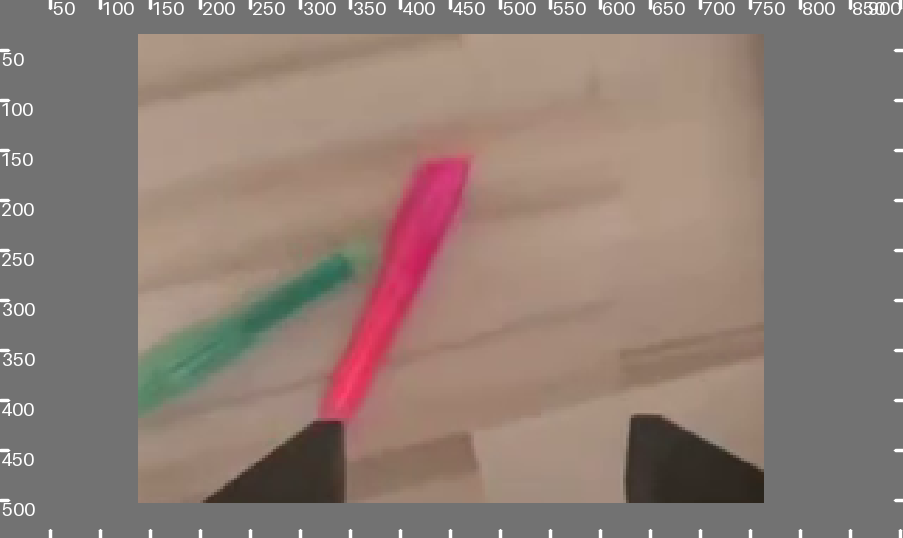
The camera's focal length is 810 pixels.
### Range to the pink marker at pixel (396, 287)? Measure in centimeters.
24.0

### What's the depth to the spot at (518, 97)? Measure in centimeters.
24.9

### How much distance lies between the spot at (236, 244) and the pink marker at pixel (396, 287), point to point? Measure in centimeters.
5.1

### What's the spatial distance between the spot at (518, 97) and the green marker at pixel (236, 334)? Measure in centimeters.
11.2

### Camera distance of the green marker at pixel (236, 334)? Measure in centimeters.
24.2

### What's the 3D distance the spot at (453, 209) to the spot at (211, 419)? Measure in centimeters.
9.9

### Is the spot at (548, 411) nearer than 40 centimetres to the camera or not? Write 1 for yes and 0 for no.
1

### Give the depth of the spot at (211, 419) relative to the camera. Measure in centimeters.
24.7

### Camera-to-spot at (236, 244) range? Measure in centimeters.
24.5

